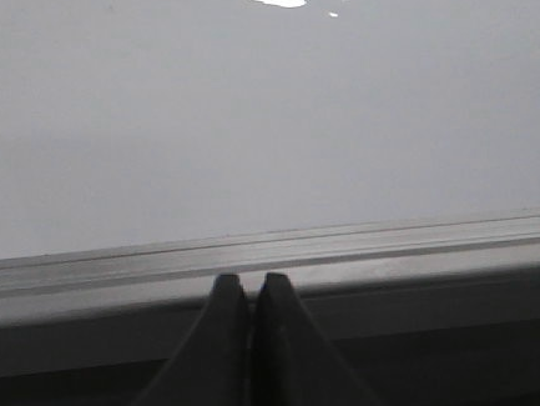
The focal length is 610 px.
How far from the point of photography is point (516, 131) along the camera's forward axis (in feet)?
0.671

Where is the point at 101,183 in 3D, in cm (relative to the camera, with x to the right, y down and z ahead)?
(-5.3, -0.6, 19.2)

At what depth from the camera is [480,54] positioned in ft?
0.675

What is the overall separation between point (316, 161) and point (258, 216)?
2.6cm

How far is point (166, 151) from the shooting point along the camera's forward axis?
7.66 inches

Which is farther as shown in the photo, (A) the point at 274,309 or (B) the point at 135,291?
(B) the point at 135,291

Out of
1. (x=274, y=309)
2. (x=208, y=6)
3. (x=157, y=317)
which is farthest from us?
(x=208, y=6)

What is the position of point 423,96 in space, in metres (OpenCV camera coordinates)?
(0.051, -0.035, 0.203)

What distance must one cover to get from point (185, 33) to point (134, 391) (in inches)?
4.51

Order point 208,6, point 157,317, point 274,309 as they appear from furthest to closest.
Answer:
1. point 208,6
2. point 157,317
3. point 274,309

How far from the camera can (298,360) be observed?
0.085 m

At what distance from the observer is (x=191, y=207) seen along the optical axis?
0.194m

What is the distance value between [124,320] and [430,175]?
0.345 feet

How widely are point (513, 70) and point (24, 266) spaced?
16.8 centimetres

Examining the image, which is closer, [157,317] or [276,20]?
[157,317]

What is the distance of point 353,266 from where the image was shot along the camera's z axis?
7.28 inches

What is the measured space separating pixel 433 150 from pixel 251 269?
7.1 cm

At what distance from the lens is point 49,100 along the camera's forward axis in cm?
19.2

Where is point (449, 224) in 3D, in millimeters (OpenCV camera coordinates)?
(57, 6, 198)

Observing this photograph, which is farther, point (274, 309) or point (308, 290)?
point (308, 290)

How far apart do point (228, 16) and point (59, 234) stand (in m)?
0.088

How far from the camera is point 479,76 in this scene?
205mm

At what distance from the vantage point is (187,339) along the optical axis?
0.090 meters
